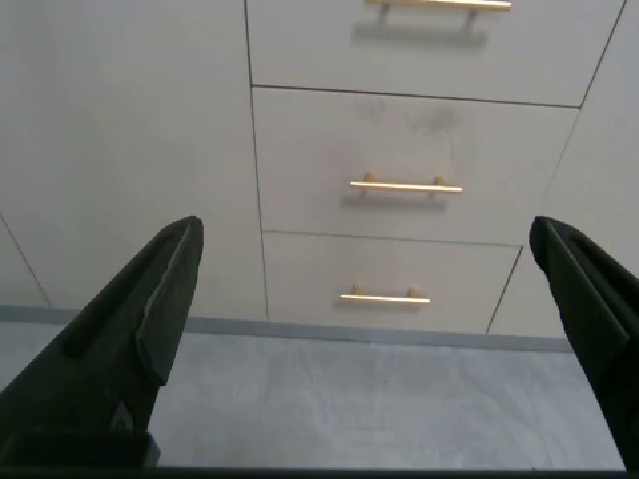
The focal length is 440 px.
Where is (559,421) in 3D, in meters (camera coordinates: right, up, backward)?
(0.436, -0.330, -0.769)

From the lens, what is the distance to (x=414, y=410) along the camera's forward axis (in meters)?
0.773

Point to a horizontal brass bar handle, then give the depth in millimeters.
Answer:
(409, 186), 626 millimeters

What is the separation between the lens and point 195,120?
580 mm

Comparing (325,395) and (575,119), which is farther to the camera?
(325,395)

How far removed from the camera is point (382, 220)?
2.247 ft

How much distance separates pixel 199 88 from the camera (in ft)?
1.806

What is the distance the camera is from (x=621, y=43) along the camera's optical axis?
501mm

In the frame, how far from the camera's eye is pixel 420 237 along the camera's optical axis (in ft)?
2.317

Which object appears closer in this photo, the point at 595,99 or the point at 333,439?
the point at 595,99

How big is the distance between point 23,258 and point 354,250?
0.579m

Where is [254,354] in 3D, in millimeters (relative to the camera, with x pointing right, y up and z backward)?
(-122, -220, -840)

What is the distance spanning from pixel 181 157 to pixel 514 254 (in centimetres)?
55.4

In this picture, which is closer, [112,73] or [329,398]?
[112,73]

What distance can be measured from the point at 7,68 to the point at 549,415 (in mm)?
994

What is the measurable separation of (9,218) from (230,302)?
38.3 cm

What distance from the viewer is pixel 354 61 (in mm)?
523

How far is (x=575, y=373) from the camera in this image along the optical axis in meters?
0.846
